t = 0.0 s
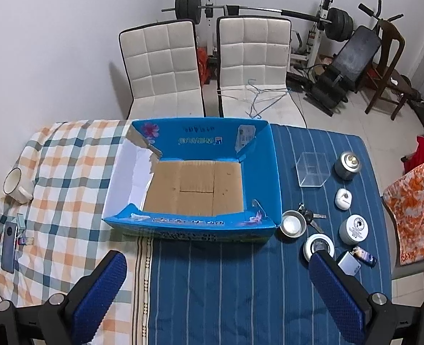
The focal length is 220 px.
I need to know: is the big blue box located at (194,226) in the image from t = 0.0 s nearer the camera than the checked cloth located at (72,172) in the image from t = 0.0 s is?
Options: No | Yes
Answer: Yes
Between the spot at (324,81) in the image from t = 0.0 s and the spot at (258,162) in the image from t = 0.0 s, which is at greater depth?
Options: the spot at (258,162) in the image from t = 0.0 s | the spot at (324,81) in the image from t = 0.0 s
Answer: the spot at (324,81) in the image from t = 0.0 s
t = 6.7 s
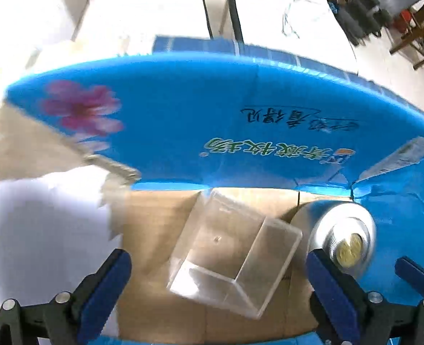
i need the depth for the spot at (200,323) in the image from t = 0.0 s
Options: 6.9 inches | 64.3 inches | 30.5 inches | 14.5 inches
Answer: 14.5 inches
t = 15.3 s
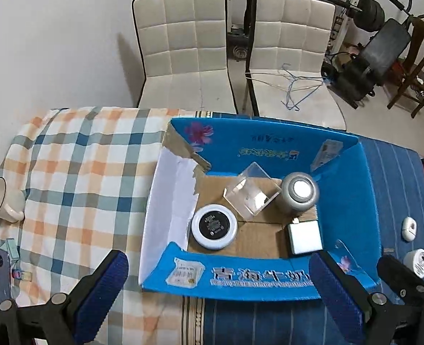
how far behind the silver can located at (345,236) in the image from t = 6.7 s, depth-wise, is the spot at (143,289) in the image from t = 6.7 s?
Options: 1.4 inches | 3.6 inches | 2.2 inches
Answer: 2.2 inches
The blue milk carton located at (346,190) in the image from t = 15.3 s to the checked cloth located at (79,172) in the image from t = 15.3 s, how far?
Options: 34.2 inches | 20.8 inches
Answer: 20.8 inches
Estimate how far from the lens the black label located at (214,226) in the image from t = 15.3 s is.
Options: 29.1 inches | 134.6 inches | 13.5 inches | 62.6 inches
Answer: 13.5 inches
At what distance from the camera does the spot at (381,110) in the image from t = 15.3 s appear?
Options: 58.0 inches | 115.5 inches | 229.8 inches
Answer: 58.0 inches
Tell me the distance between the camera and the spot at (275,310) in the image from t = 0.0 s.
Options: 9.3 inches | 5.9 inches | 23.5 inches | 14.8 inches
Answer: 14.8 inches
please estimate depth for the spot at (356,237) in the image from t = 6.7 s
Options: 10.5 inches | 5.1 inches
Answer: 5.1 inches
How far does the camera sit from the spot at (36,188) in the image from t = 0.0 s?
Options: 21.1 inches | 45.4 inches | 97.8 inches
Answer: 21.1 inches
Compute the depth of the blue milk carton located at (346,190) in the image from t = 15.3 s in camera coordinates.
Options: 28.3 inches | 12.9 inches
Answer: 12.9 inches
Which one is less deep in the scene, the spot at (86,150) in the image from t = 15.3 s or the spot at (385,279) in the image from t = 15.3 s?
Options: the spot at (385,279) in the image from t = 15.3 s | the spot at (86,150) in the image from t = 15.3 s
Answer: the spot at (385,279) in the image from t = 15.3 s
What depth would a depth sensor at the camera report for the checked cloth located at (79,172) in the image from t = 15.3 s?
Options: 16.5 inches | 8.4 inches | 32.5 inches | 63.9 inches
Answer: 16.5 inches
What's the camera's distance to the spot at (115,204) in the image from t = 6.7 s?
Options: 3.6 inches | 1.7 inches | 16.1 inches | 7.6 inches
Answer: 7.6 inches
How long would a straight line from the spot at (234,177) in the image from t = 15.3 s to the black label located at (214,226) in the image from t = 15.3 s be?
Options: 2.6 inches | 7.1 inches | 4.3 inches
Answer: 4.3 inches
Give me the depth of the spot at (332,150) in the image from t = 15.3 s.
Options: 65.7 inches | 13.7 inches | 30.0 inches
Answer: 13.7 inches
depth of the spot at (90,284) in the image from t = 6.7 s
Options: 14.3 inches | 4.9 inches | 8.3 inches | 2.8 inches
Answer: 2.8 inches
